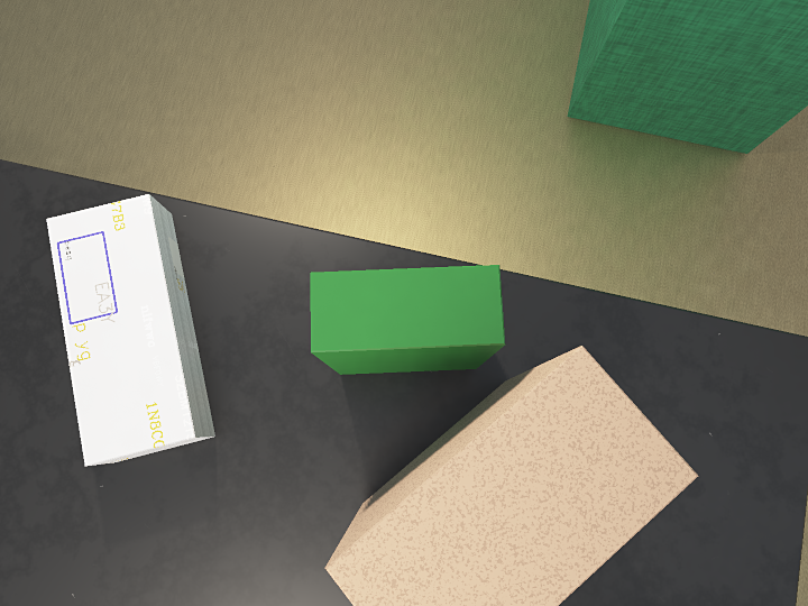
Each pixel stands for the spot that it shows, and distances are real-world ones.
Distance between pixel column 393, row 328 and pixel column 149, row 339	20.2 cm
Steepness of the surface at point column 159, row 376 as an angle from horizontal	0°
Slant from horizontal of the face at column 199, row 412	90°
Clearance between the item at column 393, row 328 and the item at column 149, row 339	10.2 cm
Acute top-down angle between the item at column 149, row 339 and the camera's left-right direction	76°
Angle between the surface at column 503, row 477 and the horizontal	0°
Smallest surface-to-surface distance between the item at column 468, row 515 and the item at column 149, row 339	12.1 cm
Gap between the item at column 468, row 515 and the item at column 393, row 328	2.1 cm
